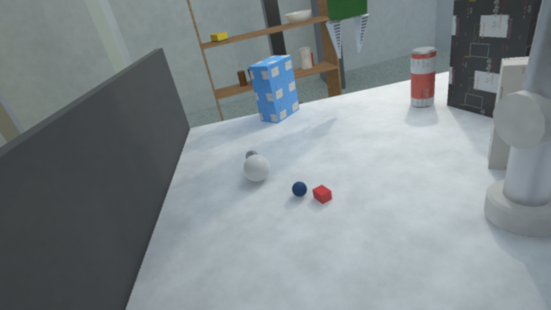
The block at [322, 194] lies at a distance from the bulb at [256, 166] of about 138 millimetres.
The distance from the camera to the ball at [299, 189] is 519 millimetres.
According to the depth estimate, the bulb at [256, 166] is 573 millimetres from the camera.
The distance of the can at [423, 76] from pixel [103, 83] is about 654 millimetres.
